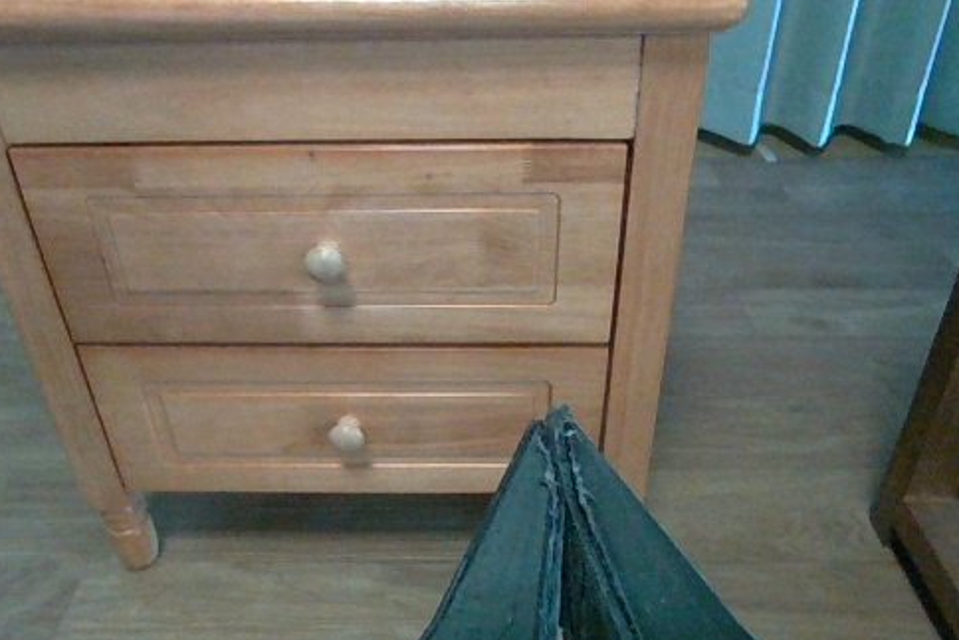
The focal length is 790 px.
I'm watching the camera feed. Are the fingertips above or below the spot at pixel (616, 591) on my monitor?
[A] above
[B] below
[A] above
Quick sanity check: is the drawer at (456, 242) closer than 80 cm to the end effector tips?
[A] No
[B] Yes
[B] Yes
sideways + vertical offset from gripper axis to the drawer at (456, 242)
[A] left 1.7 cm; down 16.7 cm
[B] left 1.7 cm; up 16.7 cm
[A] left 1.7 cm; down 16.7 cm
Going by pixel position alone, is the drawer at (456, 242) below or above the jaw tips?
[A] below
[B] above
[B] above
